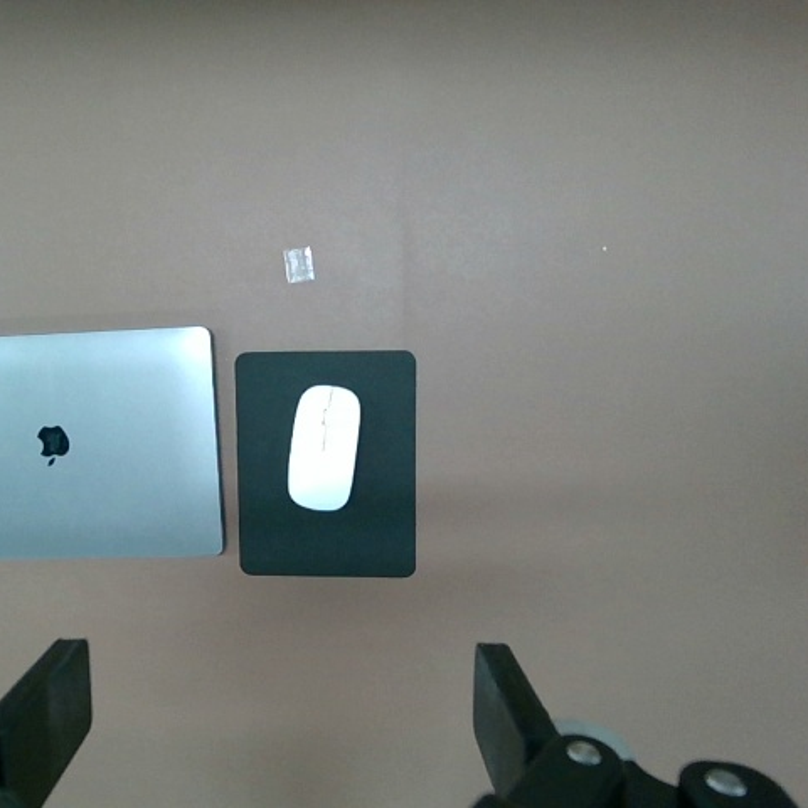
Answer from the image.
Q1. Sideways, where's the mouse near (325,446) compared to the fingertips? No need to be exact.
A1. 0.01 m right, roughly.

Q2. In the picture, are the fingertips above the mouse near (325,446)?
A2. No.

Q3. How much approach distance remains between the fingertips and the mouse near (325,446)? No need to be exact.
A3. About 0.42 m, forward only.

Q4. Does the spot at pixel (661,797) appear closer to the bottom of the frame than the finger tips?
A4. Yes.

